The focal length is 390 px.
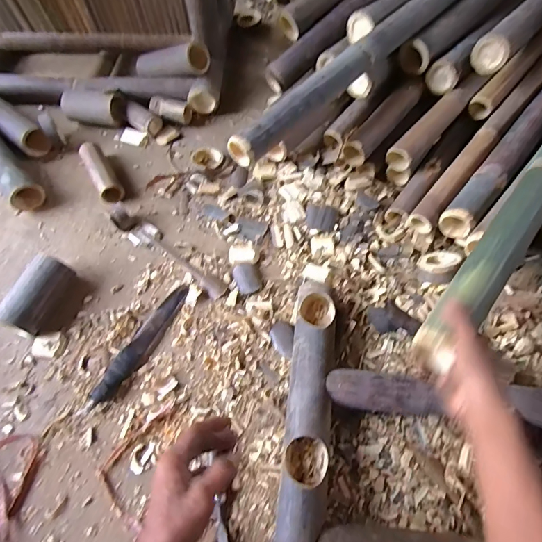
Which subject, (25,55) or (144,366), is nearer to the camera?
(144,366)

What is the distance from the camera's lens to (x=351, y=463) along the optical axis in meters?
0.615

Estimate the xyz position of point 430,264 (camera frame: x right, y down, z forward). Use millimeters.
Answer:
(302, -13, 733)

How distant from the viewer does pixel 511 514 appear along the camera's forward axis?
1.193 ft

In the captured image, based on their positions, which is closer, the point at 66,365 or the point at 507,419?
the point at 507,419

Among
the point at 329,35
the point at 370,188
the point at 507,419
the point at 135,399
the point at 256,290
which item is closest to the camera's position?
the point at 507,419

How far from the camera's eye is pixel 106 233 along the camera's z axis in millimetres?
826

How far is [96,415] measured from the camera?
2.132 ft

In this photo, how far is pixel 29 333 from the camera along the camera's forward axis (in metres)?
0.699

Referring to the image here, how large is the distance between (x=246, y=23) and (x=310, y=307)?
907mm

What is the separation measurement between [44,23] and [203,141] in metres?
0.482

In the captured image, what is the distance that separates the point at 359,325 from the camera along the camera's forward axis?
71.1 centimetres

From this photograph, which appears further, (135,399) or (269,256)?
(269,256)

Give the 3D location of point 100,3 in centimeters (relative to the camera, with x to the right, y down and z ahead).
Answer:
(-39.7, -62.3, 89.9)

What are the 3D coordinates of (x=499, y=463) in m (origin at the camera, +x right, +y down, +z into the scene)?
(0.231, 0.194, 0.390)

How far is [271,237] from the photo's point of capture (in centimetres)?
81.3

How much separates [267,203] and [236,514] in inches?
22.92

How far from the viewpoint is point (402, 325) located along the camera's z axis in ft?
2.295

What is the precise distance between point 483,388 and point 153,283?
587mm

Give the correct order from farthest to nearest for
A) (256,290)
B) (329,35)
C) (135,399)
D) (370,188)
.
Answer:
1. (329,35)
2. (370,188)
3. (256,290)
4. (135,399)

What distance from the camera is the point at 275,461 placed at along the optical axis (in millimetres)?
616

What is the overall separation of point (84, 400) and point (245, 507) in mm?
319

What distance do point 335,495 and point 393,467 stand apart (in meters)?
0.103
